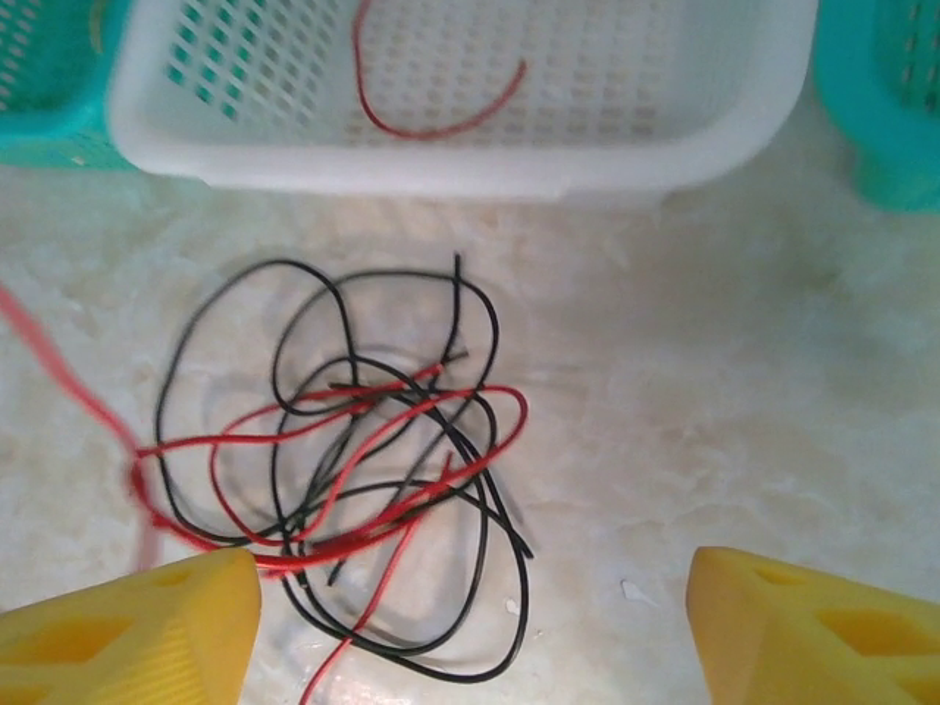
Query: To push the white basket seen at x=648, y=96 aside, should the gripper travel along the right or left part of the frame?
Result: right
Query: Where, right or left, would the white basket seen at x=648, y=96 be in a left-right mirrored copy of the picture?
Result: left
